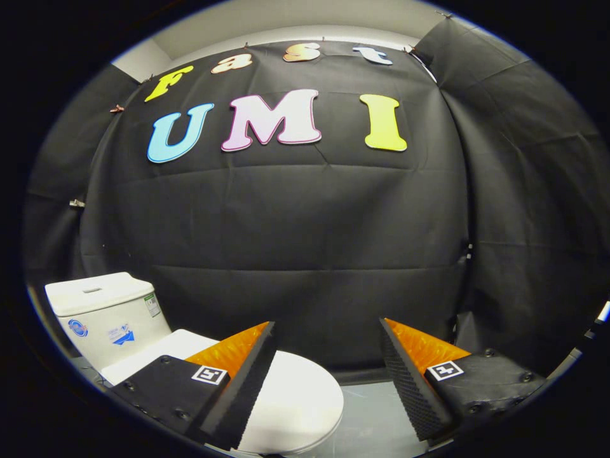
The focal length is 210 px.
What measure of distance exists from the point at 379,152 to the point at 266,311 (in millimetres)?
743

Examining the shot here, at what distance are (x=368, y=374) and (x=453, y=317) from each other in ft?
1.489

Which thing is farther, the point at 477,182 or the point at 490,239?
the point at 477,182

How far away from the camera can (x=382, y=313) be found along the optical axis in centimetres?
64.4

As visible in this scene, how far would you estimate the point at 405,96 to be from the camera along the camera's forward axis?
0.658 m

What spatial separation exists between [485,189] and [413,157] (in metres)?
0.314

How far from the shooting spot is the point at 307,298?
2.137ft

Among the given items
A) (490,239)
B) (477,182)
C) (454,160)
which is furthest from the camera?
(454,160)

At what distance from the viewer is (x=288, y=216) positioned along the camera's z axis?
2.171 feet

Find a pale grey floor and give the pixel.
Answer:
(373, 420)

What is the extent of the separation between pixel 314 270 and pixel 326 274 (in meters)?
0.040

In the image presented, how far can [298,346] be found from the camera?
0.649 m

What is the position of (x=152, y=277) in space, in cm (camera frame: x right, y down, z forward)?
(-63.0, 20.9, 65.7)

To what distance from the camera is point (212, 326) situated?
0.654m

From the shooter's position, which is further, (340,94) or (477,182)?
(340,94)

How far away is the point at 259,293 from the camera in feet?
2.146

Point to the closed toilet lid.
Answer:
(297,394)

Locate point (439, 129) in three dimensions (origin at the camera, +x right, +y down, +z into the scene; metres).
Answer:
(0.540, -0.489, 0.639)

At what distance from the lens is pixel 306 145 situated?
66.9cm
